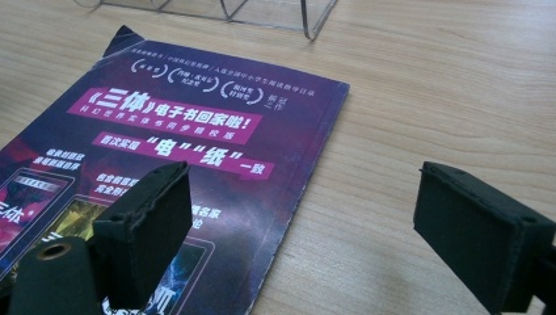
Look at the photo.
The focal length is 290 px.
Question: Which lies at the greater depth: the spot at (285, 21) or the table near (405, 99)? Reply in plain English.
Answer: Seen from the camera, of the spot at (285, 21) and the table near (405, 99) the further one is the spot at (285, 21).

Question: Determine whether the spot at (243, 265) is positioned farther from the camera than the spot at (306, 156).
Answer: No.

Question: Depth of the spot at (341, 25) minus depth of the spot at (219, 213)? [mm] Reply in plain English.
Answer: The additional distance from the camera to the spot at (341, 25), beyond the spot at (219, 213), is 88 mm.

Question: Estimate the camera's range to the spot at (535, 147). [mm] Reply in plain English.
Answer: The spot at (535, 147) is at a depth of 147 mm.

